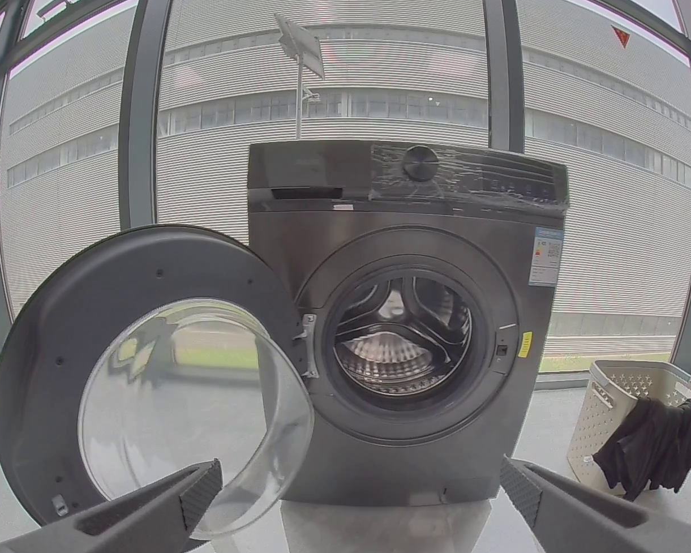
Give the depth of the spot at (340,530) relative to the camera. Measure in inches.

Depth: 21.8 in.

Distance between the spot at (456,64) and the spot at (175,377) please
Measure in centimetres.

About 136.5 cm.

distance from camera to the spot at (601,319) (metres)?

Somewhere near 1.168 m.

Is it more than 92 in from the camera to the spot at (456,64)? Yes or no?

no

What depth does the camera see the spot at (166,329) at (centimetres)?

Maybe 28.4 cm.

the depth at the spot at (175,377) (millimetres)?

I'd say 289 mm.

